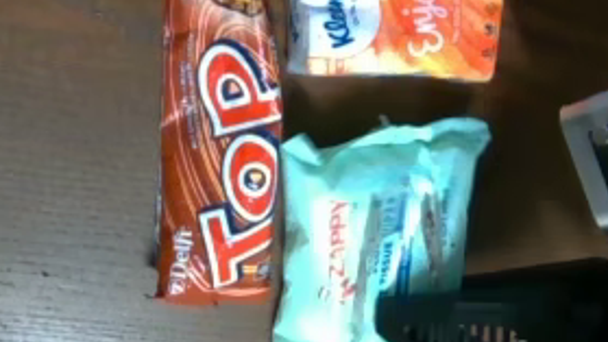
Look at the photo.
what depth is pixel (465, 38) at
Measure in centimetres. 25.7 centimetres
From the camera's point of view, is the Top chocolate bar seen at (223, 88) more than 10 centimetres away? yes
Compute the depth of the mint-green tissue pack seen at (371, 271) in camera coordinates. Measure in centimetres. 26.5 centimetres
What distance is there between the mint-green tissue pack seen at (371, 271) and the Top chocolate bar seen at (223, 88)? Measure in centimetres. 8.6 centimetres
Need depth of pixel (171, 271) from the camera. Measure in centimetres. 25.7 centimetres
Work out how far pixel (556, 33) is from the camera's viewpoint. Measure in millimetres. 302 millimetres
